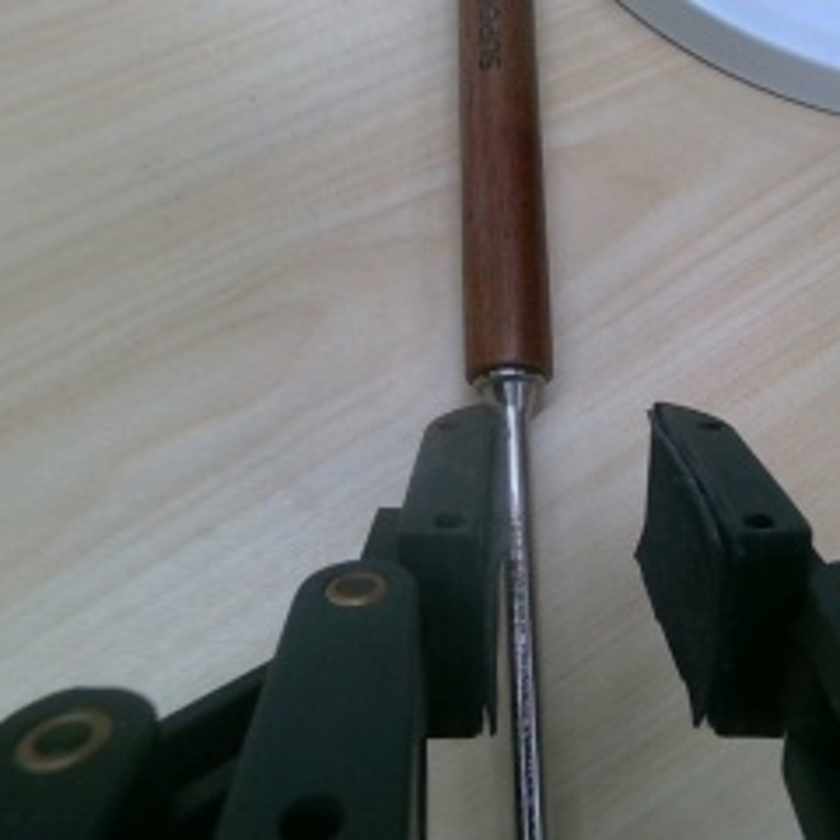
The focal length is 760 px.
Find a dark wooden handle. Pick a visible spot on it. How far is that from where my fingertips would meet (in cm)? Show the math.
Where the fingertips would meet: at (565, 471), depth ≈ 11.4 cm
Dark wooden handle: at (509, 309), depth ≈ 14.8 cm
Forward = object depth - fingertip depth = 14.8 - 11.4 = 3.4 cm
Right of the fingertips ≈ -0.8 cm
Down from the fingertips ≈ -2.9 cm
Straight-line distance = sqrt(forward^2 + right^2 + down^2) = sqrt(3.4^2 + (-0.8)^2 + (-2.9)^2) = 4.5 cm
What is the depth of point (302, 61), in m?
0.179
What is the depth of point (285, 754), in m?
0.053
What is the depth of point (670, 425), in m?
0.094
